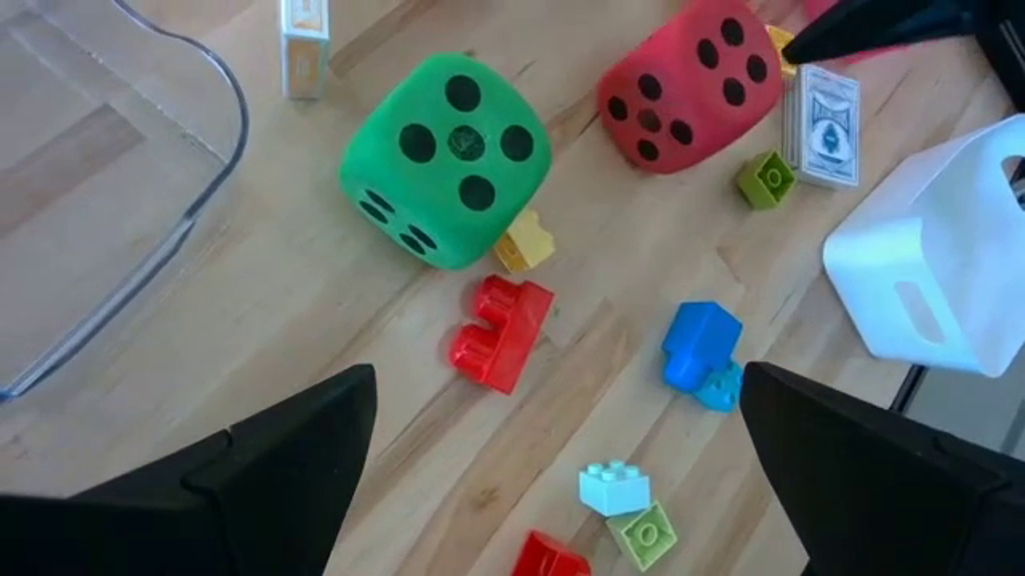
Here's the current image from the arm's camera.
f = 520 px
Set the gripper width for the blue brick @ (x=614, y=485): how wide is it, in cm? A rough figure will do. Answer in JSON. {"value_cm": 4}
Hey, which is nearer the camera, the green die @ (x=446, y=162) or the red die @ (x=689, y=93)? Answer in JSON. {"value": "green die"}
